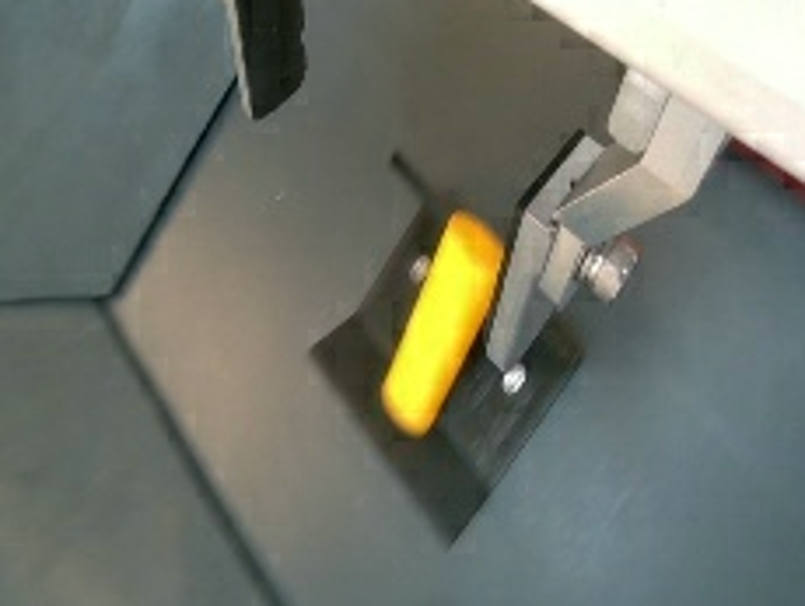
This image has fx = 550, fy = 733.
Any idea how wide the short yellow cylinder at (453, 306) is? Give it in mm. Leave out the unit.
32

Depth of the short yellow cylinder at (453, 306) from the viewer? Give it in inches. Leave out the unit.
10.7

